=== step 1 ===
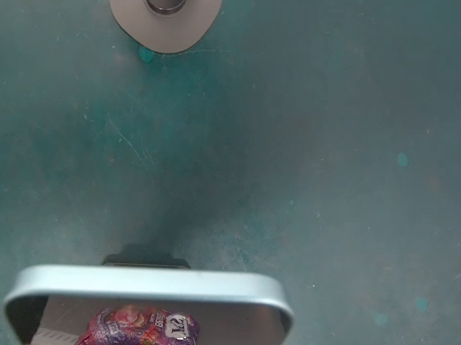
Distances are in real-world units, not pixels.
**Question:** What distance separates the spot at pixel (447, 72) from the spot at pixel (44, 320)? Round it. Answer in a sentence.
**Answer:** The Euclidean distance from the spot at pixel (447, 72) to the spot at pixel (44, 320) measures 13 inches.

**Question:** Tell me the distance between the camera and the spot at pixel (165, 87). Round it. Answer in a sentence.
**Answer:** The camera sees the spot at pixel (165, 87) at a depth of 10 inches.

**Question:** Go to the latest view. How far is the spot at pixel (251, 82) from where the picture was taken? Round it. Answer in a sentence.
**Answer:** In camera coordinates, the spot at pixel (251, 82) has a depth of 11 inches.

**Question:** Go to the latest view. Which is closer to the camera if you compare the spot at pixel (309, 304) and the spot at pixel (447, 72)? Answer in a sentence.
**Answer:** Out of the spot at pixel (309, 304) and the spot at pixel (447, 72), closest to the camera is the spot at pixel (309, 304).

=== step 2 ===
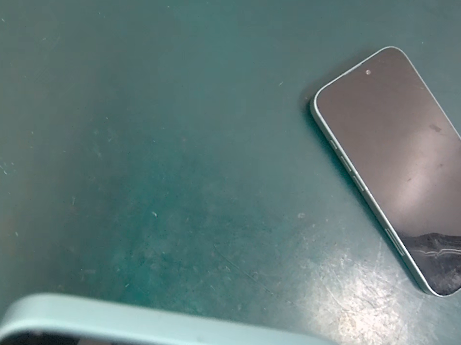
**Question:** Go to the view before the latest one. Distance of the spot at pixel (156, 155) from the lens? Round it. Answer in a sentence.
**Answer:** The camera sees the spot at pixel (156, 155) at a depth of 10 inches.

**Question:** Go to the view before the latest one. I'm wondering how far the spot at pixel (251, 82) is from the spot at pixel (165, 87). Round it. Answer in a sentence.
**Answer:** The 3D distance between the spot at pixel (165, 87) and the spot at pixel (251, 82) comes to 3 inches.

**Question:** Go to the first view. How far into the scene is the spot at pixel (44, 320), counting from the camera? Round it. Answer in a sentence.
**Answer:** The depth of the spot at pixel (44, 320) is 3 inches.

